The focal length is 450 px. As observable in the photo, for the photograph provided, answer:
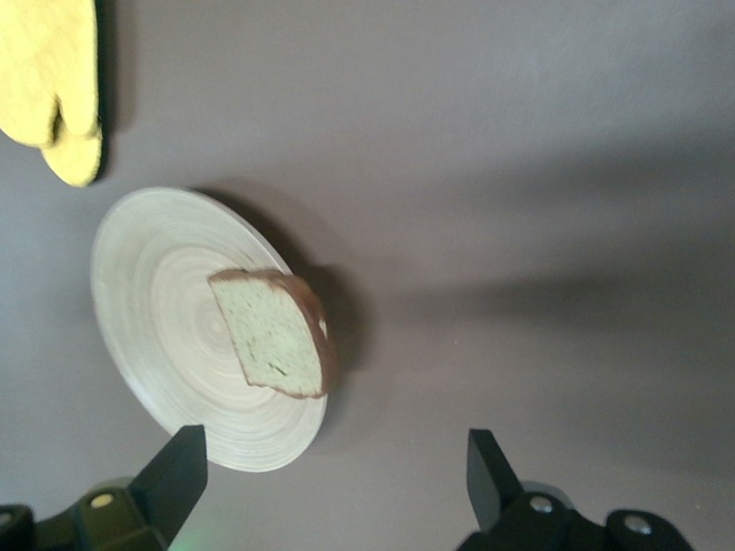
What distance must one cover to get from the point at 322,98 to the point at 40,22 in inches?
11.83

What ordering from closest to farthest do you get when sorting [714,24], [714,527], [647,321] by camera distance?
1. [714,24]
2. [647,321]
3. [714,527]

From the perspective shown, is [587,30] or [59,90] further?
[59,90]

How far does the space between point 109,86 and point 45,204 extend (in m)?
0.210

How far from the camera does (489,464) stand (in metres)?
0.123

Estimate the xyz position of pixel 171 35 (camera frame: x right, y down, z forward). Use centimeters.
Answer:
(-17.1, -20.9, 37.9)

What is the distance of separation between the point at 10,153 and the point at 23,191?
1.82 inches

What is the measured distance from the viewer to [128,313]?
0.492m

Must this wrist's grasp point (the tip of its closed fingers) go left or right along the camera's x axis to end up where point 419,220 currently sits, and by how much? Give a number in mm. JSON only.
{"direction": "right", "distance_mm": 48}

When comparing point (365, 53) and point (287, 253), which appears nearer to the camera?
point (365, 53)

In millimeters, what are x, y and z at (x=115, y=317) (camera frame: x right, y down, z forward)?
(-286, 45, 495)

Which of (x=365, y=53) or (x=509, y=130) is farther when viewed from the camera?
(x=365, y=53)

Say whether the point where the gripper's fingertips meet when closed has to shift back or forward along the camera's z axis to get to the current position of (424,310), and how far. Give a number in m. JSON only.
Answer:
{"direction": "forward", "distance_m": 0.192}

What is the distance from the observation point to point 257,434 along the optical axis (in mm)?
457

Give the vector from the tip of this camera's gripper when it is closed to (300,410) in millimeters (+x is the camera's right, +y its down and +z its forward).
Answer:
(-54, 63, 246)

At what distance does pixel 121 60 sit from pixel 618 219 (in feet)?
1.461

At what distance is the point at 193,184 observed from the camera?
0.422 metres

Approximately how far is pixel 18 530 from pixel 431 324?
11.39 inches

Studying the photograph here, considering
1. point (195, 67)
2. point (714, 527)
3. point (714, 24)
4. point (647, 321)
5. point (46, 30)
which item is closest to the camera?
point (714, 24)

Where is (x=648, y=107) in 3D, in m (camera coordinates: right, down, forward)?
(0.158, -0.097, 0.250)

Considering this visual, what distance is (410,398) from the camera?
1.278 feet

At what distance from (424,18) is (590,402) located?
28.9 cm

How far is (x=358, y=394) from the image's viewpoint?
414mm

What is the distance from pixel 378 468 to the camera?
43.4 centimetres

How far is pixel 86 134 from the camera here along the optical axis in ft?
1.415

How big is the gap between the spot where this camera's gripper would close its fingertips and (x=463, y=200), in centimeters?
20.3

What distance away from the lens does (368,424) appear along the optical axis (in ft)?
1.382
